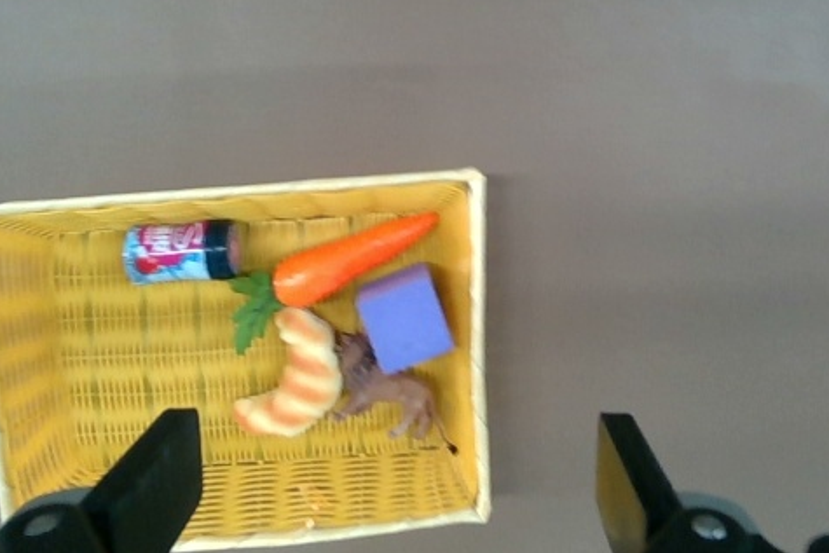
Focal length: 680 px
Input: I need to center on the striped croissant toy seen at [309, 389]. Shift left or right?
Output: left
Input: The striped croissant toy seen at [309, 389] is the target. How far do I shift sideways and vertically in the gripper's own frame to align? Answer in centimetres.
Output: left: 10.1 centimetres / down: 15.4 centimetres
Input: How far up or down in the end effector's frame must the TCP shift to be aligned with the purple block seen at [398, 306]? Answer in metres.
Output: down: 0.076 metres
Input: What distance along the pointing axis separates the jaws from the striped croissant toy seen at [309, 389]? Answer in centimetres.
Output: approximately 37.3 centimetres
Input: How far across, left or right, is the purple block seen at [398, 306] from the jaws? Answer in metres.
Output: left: 0.026 metres
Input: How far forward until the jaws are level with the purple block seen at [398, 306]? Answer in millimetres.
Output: approximately 350 millimetres
